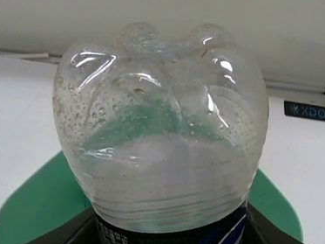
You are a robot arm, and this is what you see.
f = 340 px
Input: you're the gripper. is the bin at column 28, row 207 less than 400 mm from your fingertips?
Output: Yes
